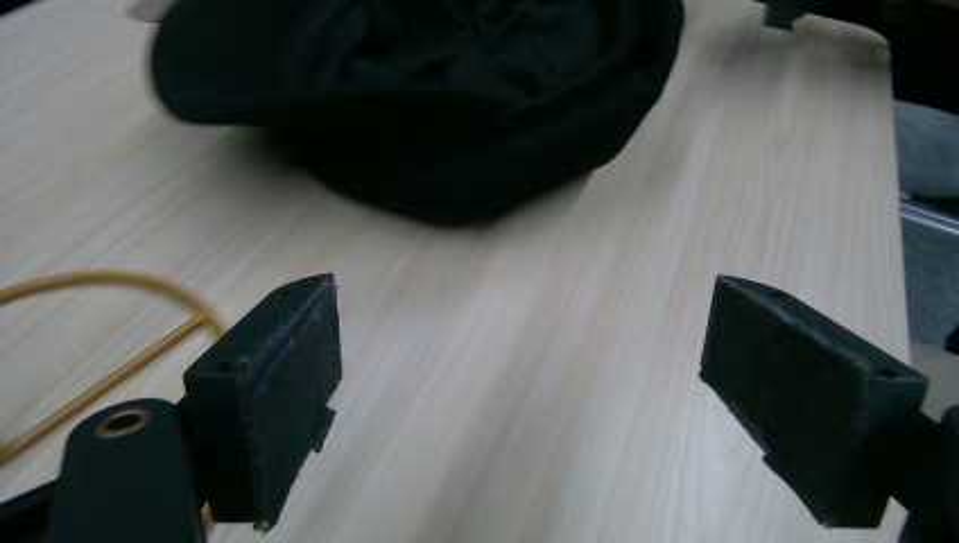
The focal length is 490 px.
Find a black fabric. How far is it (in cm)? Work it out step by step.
Position in the image: (453, 91)
Edges: (170, 111), (648, 111)
Size in the image = 648 - 170 = 478 px
Physical size ≈ 21.5 cm
Depth = focal length × physical size / size in the image = 490 × 21.5 / 478 = 22.0 cm
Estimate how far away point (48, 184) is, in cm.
25.9
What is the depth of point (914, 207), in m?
1.234
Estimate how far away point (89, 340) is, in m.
0.206
